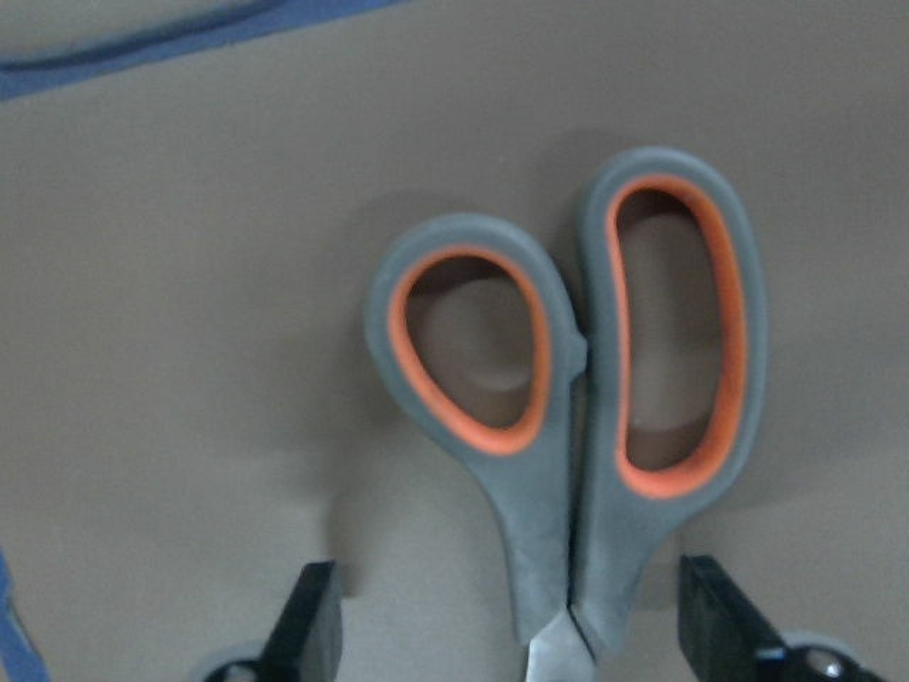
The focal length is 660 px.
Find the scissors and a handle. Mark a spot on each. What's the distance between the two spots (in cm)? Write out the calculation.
Scissors: at (575, 553), depth: about 14.3 cm
Handle: at (632, 505), depth: about 14.1 cm
Gap across the image: about 1.6 cm
Depth gap = 14.3 - 14.1 = 0.2 cm
Total distance = sqrt(gap across the image^2 + depth gap^2) = sqrt(1.6^2 + 0.2^2) = 1.6 cm
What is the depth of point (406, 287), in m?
0.136
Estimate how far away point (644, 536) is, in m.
0.143
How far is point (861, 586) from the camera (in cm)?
14.8
